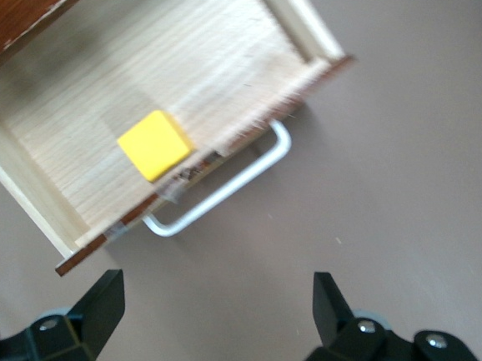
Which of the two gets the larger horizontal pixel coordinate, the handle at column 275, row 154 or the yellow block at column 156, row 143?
the handle
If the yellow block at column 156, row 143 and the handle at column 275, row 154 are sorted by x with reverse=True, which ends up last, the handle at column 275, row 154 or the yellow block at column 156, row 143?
the yellow block
